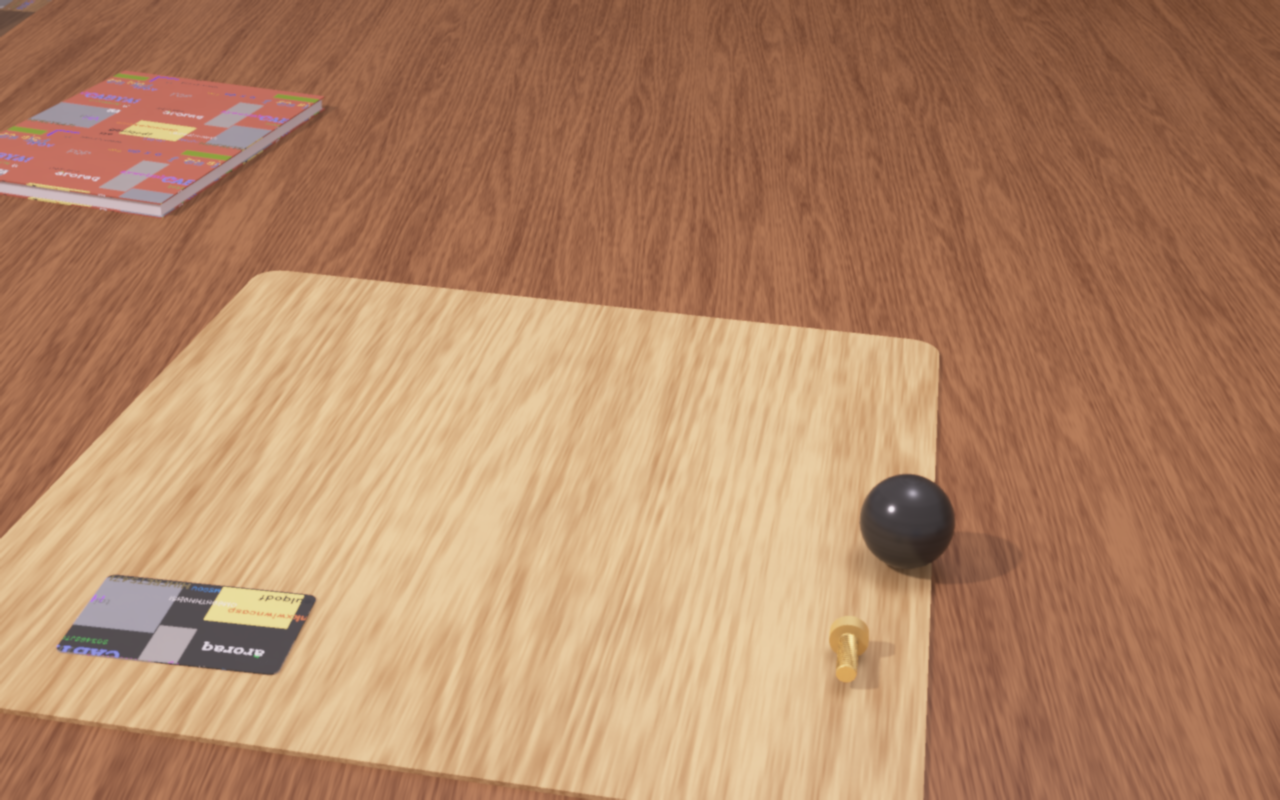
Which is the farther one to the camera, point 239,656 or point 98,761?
point 239,656

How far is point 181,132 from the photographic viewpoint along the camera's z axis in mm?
1167

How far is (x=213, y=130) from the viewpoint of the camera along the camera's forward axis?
1.174 metres

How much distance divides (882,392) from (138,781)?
433 mm

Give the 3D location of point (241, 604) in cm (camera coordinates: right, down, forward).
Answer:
(-15.7, 8.1, 68.4)

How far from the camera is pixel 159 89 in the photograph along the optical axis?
4.100 ft

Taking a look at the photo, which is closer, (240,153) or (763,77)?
(240,153)

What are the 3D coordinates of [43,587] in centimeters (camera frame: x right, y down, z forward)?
(-23.7, 7.4, 69.0)

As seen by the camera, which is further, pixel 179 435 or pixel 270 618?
pixel 179 435

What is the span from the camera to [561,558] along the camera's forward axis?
28.58 inches

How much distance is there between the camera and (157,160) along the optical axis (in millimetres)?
1116

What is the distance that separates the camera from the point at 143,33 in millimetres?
1414

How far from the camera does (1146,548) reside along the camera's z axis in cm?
75.8

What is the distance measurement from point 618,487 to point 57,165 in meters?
0.515

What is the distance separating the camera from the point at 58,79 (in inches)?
50.93

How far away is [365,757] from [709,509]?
22.0 cm

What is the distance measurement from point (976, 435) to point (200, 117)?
622 mm
